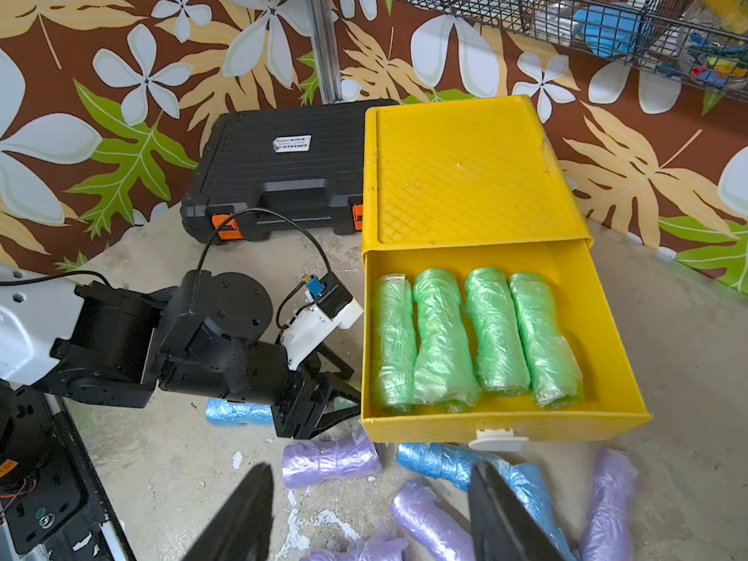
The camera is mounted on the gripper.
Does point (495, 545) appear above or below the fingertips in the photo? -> below
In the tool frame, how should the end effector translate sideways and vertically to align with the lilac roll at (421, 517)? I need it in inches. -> 1.9 right, then 10.9 down
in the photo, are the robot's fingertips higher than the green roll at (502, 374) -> no
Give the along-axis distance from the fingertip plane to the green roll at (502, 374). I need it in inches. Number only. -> 6.2
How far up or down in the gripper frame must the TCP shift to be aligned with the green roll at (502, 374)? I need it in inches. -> 4.1 down
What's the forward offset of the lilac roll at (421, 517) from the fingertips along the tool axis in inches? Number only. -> 6.4
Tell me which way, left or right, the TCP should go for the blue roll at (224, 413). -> left
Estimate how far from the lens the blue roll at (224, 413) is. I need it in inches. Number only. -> 17.5
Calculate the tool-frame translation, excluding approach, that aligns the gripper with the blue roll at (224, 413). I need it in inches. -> 6.9 left, then 10.0 down
